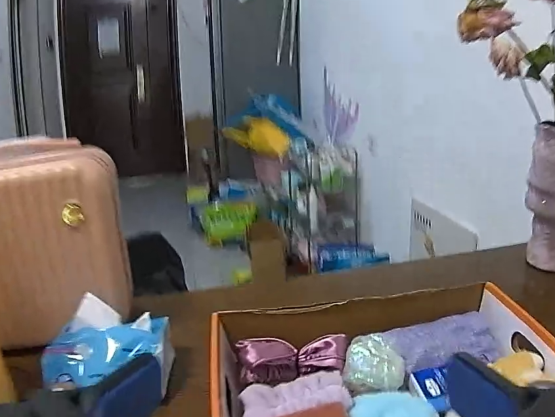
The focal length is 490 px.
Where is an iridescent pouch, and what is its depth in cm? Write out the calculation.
Pixel: (374, 366)
Edges: (344, 367), (404, 360)
Apparent span = √((404 − 344)² + (367 − 360)²) = 60 px
Physical span ≈ 5.8 cm
Distance from the camera = focal length × physical span / apparent span = 490 × 5.8 / 60 = 47.4 cm
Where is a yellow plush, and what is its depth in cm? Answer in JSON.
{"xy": [519, 366], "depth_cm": 42.7}
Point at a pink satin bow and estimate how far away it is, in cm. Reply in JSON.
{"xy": [289, 356], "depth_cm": 47.9}
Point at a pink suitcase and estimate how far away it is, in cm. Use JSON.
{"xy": [46, 234], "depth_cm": 50.6}
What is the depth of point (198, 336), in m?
0.601
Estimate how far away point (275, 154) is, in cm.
266.7
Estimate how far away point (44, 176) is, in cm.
49.1
